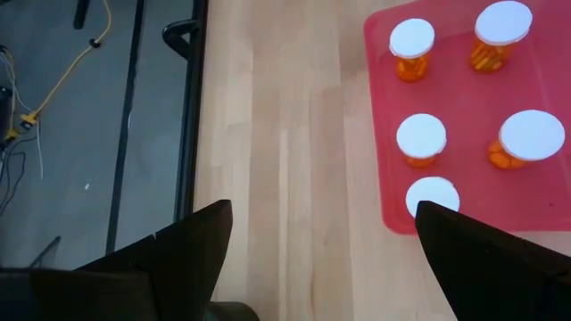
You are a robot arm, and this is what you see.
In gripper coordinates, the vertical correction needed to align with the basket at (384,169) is 0.07m down.
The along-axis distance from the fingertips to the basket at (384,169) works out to 0.23m.
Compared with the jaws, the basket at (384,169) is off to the right.
